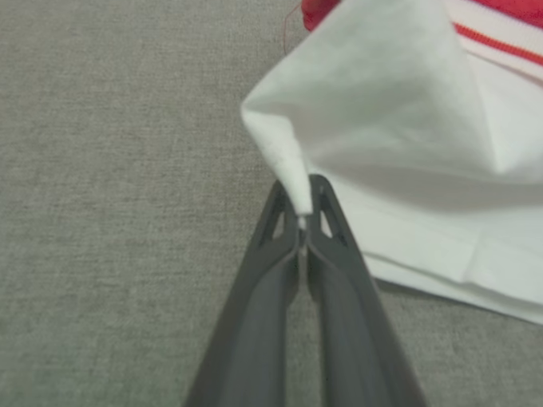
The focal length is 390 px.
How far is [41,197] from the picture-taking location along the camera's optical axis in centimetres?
13.9

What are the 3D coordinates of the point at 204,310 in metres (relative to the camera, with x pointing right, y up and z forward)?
(-0.019, -0.030, 0.116)

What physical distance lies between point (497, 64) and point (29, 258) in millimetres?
151

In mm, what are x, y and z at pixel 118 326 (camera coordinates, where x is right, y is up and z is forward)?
(-42, -34, 115)

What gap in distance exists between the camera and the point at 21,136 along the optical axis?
0.507ft

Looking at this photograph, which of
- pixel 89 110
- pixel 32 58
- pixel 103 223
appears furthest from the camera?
pixel 32 58

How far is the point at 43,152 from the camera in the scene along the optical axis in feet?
0.491

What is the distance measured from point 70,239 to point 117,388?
49 mm

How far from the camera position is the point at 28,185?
0.464 ft

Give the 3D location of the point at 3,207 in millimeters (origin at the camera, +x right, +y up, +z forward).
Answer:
(-88, -1, 137)

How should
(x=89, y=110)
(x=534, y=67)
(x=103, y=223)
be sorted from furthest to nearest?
(x=89, y=110) > (x=103, y=223) > (x=534, y=67)

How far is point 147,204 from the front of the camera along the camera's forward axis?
136 mm

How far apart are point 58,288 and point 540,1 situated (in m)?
0.167

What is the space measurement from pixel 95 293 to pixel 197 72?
0.333 feet

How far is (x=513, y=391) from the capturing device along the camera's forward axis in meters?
0.103

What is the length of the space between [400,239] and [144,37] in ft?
0.517

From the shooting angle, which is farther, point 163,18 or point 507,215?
point 163,18

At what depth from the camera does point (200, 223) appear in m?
0.131

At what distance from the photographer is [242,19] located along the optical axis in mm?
201

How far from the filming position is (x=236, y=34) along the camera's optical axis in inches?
7.57

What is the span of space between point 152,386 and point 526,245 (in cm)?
11.5

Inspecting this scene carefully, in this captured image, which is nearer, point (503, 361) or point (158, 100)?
point (503, 361)
